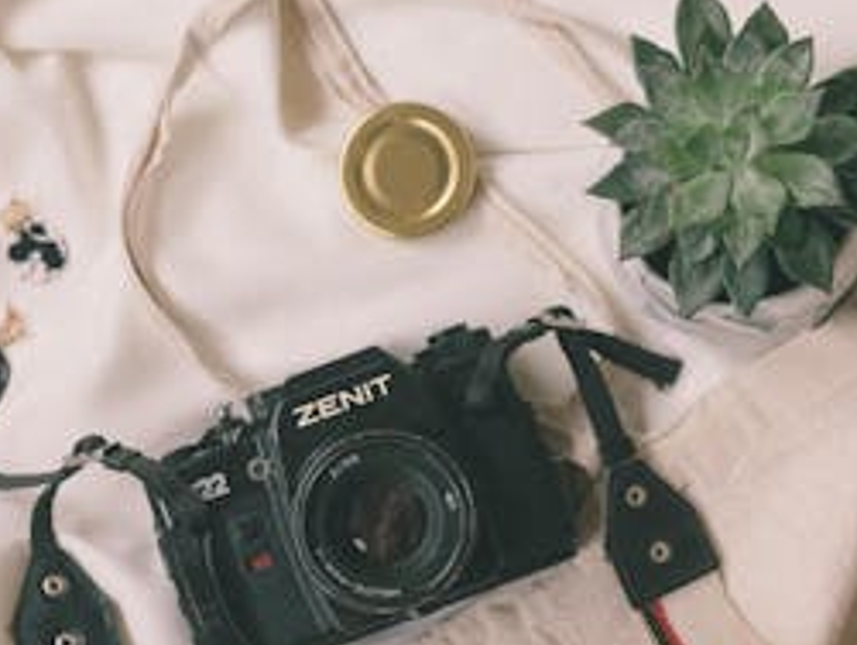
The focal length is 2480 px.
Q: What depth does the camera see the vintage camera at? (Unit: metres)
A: Looks like 0.845 m.
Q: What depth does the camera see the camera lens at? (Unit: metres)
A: Somewhere near 0.847 m.
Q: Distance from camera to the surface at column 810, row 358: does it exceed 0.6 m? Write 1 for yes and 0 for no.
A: 1
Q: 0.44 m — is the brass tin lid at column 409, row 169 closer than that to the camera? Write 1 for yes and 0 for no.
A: 0
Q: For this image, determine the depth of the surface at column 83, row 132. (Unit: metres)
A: The surface at column 83, row 132 sits about 0.908 m away.
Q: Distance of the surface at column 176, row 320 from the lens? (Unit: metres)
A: The surface at column 176, row 320 sits about 0.889 m away.
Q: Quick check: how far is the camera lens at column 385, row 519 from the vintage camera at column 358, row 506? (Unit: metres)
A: Straight line: 0.011 m.
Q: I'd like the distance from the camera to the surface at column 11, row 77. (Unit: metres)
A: It's about 0.904 m away.
